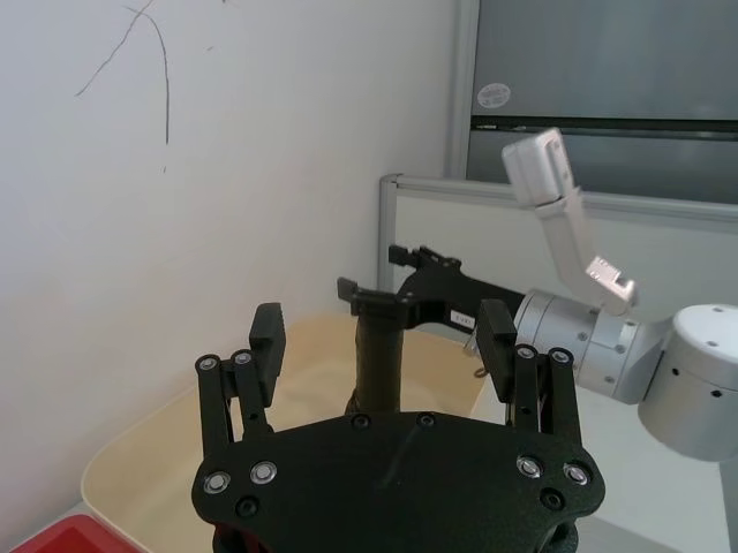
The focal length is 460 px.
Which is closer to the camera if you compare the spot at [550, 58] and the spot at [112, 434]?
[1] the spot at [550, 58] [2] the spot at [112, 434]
2
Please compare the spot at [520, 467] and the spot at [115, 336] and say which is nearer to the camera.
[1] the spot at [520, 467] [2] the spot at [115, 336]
1
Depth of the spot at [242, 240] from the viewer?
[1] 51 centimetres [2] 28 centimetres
1
